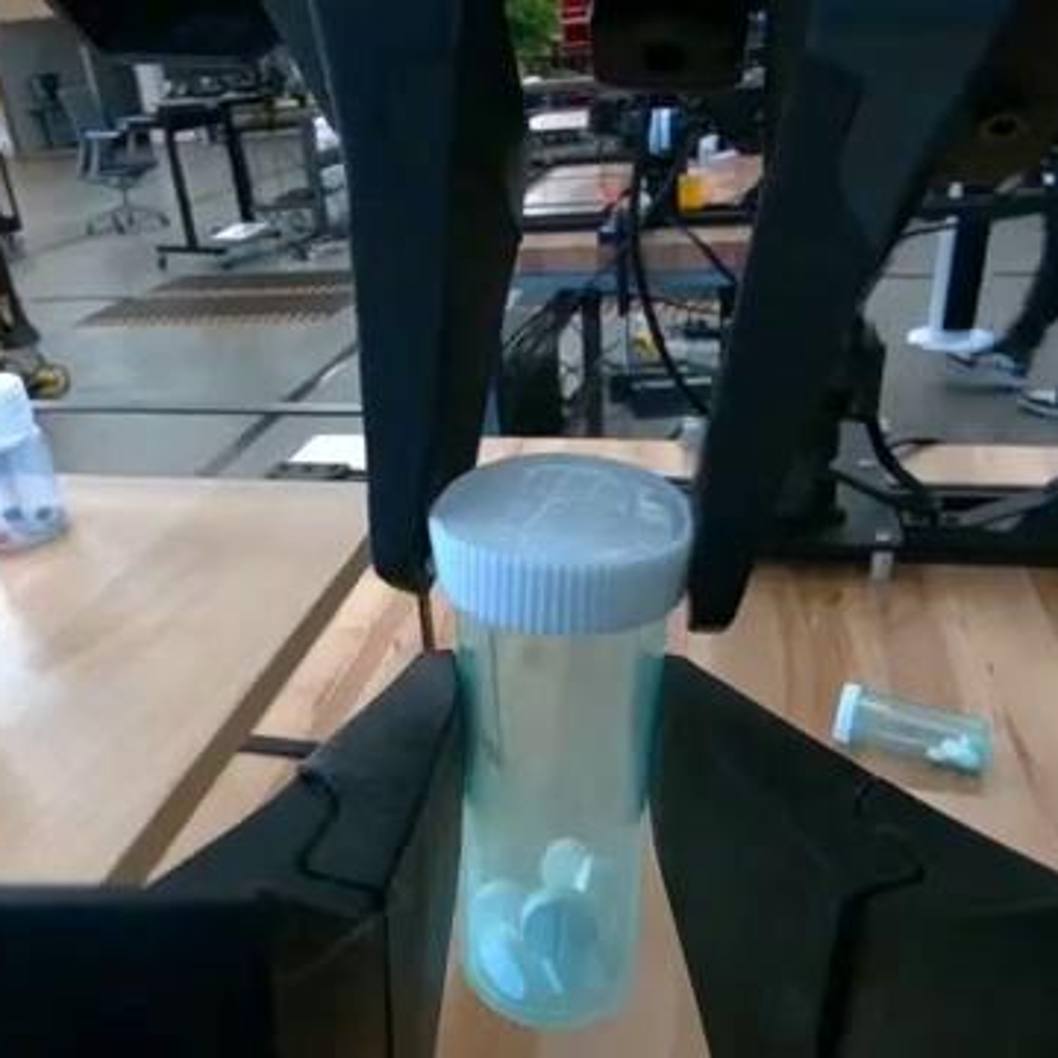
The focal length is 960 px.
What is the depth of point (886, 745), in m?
0.43
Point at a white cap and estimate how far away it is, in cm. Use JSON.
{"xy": [556, 527], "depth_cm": 9.3}
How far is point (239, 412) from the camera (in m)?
3.24
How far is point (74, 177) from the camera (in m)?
5.53
